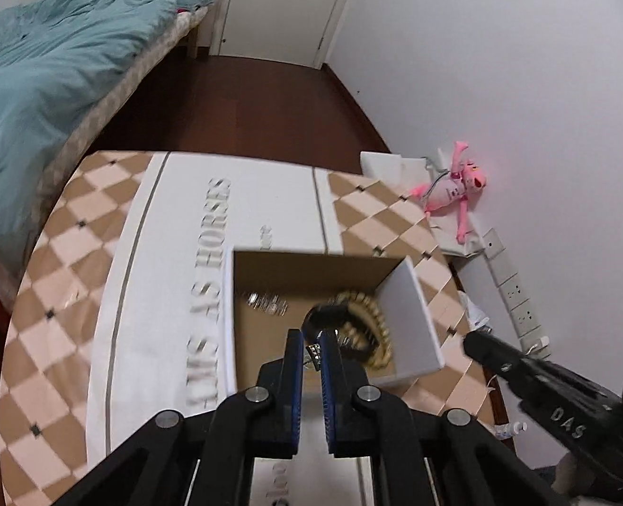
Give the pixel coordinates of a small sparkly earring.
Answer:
(314, 350)

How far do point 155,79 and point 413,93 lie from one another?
1.499 meters

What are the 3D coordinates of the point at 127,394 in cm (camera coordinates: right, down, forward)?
(-16.1, 12.2, 19.4)

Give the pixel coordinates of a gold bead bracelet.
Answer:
(376, 318)

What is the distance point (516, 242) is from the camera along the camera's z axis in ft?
2.368

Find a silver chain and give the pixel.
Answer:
(267, 302)

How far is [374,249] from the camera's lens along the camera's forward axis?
1.262ft

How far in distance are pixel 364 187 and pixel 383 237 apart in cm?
10.3

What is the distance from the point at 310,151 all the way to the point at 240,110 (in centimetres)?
46.1

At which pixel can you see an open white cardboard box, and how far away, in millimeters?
(415, 313), 266 millimeters

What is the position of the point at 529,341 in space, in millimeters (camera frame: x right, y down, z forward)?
(643, 256, 650)

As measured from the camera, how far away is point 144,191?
32.7cm

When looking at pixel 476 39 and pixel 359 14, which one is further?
pixel 359 14

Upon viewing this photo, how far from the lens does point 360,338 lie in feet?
0.947

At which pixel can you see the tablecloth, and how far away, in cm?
[174, 233], 30.7 cm

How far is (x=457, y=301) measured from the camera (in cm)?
37.5

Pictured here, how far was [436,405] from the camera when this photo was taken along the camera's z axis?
0.894ft

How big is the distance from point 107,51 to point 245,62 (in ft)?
5.921

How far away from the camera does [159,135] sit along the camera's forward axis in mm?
1082

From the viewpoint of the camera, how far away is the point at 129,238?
283mm

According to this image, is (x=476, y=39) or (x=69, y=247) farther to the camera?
(x=476, y=39)

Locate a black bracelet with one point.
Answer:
(331, 318)

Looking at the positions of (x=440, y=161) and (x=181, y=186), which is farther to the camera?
(x=440, y=161)
